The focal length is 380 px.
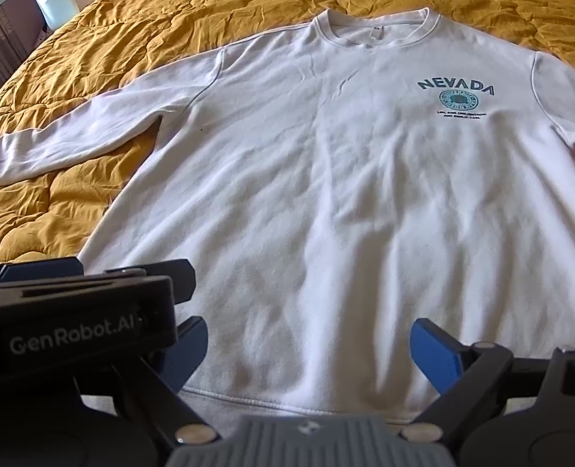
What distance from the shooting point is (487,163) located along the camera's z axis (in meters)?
0.33

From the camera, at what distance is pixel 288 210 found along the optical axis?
0.33 metres

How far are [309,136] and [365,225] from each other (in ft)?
0.46

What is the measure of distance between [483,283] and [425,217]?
76 millimetres

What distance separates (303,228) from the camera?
1.015 feet

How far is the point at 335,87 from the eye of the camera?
45.0 centimetres

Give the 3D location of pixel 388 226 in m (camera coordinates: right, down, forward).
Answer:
(0.079, -0.005, 0.296)

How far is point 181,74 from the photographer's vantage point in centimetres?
53.7

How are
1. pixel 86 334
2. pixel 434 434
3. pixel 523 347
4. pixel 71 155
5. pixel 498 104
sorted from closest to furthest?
pixel 434 434 < pixel 86 334 < pixel 523 347 < pixel 498 104 < pixel 71 155

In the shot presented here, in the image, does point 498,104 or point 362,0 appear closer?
point 498,104

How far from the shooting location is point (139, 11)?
0.80m

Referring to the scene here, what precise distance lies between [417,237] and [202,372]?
184mm

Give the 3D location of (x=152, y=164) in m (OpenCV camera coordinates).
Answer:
(-0.147, -0.074, 0.397)

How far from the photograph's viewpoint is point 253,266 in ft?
0.94

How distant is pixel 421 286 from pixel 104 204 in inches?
13.52

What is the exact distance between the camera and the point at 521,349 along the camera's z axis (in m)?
0.21

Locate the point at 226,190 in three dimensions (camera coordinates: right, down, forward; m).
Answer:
(-0.056, -0.040, 0.352)

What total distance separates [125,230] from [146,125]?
0.16 meters

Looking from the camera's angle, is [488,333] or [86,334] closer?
[86,334]

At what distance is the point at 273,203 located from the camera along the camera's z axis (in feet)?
1.10

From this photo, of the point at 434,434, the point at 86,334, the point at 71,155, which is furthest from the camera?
the point at 71,155

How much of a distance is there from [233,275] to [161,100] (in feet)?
1.07

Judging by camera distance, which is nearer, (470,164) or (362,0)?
(470,164)
